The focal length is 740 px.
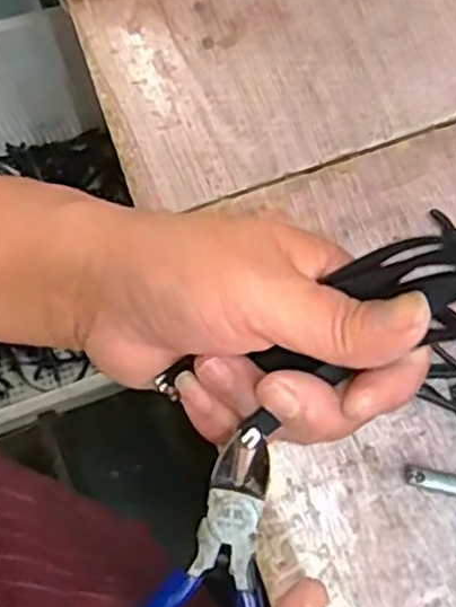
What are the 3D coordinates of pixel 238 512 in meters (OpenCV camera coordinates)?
(0.004, 0.064, 0.242)

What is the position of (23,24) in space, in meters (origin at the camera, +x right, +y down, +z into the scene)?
(-0.236, -0.323, 0.833)

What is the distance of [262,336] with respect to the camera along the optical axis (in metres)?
0.22

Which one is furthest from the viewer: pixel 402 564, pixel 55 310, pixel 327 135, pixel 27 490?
pixel 27 490

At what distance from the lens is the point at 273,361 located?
234mm

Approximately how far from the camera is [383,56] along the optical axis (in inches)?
14.42

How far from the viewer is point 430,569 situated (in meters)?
0.32

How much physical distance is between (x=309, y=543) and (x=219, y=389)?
11.8cm

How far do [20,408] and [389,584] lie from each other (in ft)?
1.65

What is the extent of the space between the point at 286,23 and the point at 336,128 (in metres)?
0.06

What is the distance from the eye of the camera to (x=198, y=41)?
36.9 centimetres

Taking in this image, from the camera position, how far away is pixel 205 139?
360 millimetres

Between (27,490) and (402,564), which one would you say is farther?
(27,490)

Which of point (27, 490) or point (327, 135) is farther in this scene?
point (27, 490)

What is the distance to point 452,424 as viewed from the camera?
0.33 metres

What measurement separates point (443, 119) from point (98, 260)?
0.21 metres

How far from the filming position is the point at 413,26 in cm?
36.8

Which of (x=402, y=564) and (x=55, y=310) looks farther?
(x=402, y=564)

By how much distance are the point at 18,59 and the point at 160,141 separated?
1.930ft

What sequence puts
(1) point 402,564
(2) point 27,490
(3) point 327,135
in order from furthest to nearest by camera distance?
(2) point 27,490, (3) point 327,135, (1) point 402,564

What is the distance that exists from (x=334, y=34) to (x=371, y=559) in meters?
0.25

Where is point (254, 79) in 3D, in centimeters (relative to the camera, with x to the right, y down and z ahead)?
(1.3, -11.3, 36.3)

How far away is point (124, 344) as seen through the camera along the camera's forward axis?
24.4cm
